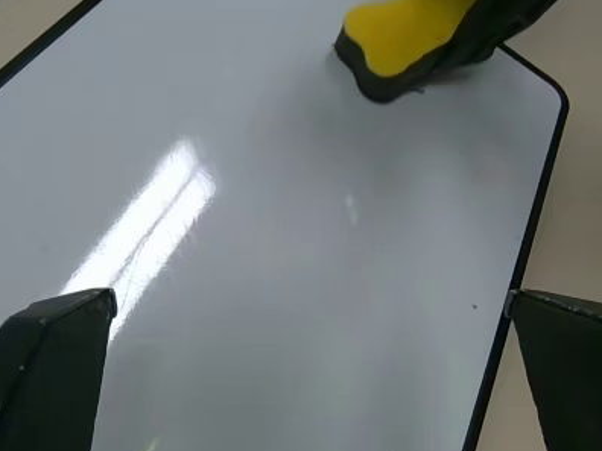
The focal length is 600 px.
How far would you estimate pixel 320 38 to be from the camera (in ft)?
0.811

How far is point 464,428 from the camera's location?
0.191 meters

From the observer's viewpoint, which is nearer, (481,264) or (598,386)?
(598,386)

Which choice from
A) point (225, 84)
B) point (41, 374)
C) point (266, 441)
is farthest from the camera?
point (225, 84)

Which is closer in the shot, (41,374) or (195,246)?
(41,374)

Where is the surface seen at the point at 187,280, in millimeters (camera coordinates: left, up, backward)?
(33, -16, -173)

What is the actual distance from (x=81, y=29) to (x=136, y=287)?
9.5cm

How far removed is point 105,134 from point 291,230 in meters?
0.066

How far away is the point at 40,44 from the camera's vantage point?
0.627 feet

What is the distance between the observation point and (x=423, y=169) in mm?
238

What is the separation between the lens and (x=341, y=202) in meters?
0.212

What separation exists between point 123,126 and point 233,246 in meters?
0.051

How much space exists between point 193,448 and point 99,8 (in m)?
0.151

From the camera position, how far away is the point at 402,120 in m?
0.247

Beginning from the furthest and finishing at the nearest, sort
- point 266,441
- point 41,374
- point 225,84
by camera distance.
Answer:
point 225,84, point 266,441, point 41,374

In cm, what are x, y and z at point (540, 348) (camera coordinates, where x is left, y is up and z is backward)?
(-3.8, -2.0, -9.7)

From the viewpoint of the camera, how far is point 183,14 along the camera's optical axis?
220 millimetres

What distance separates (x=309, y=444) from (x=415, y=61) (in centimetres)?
14.6

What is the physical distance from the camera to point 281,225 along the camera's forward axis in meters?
0.197

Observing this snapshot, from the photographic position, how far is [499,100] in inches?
11.04

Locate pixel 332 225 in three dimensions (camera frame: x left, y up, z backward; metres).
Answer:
(-0.010, 0.000, -0.206)

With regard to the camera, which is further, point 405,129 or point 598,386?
point 405,129

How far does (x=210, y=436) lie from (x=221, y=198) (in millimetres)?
74
